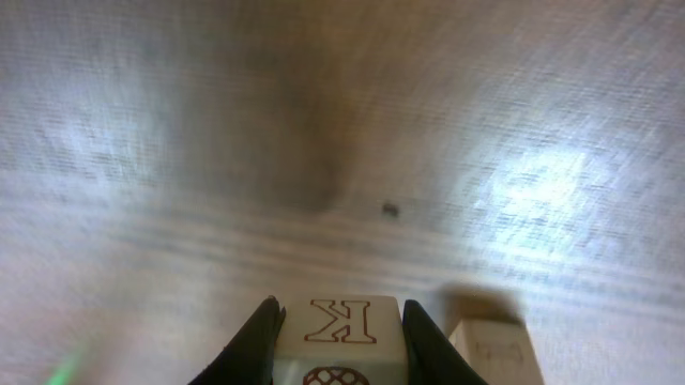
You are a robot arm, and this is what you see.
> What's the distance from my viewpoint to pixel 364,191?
About 114 mm
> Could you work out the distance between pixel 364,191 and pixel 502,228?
About 49 mm
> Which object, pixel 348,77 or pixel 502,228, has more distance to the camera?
Pixel 502,228
